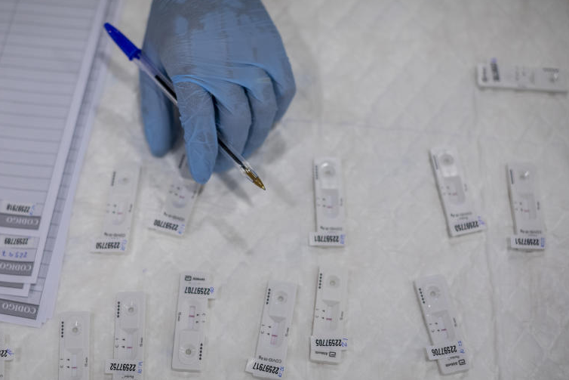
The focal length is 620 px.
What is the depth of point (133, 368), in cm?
38.1
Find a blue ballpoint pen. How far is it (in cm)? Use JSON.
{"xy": [170, 94], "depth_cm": 40.4}
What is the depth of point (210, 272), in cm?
40.3
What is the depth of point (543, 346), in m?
0.389
